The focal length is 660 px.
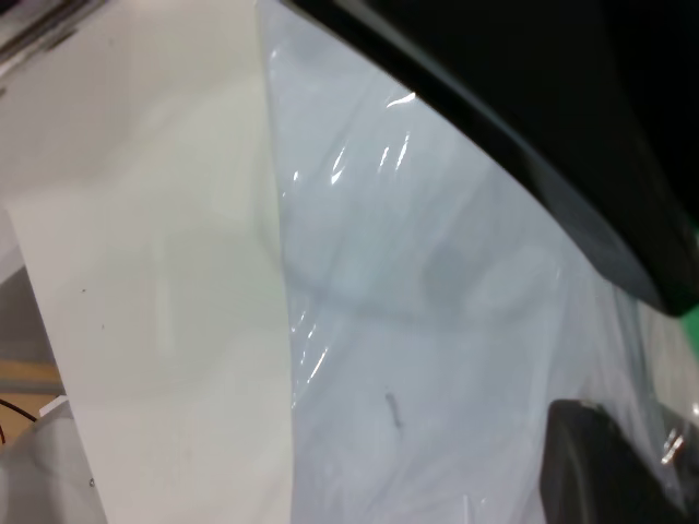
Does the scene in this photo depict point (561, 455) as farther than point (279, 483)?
No

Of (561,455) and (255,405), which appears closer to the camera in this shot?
(561,455)

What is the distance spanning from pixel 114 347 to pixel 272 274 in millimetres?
103

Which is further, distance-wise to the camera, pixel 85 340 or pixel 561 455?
pixel 85 340

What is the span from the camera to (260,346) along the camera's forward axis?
0.33 metres

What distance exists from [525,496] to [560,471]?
171 mm

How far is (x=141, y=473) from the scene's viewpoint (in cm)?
34.0

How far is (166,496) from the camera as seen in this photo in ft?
1.08

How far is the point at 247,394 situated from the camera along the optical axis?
0.32 meters

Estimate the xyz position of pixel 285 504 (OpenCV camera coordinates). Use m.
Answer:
(-0.026, 0.107, 0.301)

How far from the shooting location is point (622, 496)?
91 mm

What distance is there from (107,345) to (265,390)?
0.10 meters

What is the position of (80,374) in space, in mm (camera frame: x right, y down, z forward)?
(-145, 59, 370)

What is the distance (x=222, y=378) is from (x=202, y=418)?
22 millimetres

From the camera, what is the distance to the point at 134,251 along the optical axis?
369 mm

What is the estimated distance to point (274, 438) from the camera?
31.1 centimetres

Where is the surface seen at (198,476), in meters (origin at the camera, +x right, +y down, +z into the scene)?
(-0.070, 0.102, 0.324)

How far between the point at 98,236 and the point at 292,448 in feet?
0.56

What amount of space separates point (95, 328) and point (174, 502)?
10.8 centimetres

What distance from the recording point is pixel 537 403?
263mm

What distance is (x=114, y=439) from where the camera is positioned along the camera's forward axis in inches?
13.84
